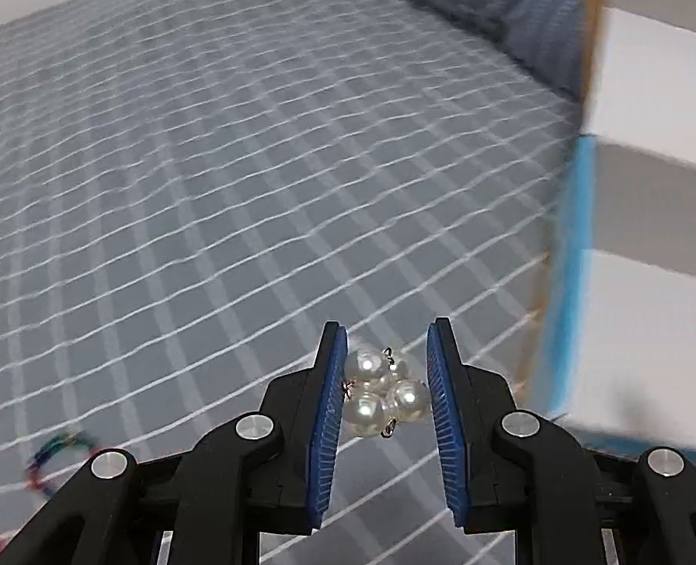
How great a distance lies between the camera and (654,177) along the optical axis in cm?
31.1

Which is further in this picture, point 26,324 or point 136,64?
point 136,64

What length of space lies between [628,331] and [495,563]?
21.5 cm

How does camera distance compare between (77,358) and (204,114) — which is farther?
(204,114)

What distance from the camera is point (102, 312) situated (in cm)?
37.6

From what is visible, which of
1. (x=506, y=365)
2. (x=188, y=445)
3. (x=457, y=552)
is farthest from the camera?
(x=506, y=365)

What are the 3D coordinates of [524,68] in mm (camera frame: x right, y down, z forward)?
(264, -318, 631)

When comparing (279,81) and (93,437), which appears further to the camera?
(279,81)

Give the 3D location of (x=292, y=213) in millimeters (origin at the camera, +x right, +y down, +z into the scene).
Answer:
(-53, -65, 450)

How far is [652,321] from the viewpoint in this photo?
13.63 inches

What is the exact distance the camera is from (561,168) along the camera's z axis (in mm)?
468

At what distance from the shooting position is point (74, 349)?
13.84 inches

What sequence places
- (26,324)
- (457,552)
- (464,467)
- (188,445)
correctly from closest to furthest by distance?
(464,467) < (457,552) < (188,445) < (26,324)

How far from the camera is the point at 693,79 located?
0.330 metres

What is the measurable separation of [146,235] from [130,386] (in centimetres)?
16.4

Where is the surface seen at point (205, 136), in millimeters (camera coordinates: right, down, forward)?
(-175, -172, 541)

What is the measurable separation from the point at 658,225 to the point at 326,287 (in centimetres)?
28.7

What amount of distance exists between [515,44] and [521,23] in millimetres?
44

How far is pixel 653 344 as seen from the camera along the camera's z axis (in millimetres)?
333

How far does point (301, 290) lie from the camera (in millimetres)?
384

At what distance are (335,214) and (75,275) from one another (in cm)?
25.9

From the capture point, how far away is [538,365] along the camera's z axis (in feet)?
0.942

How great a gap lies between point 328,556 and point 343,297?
198mm
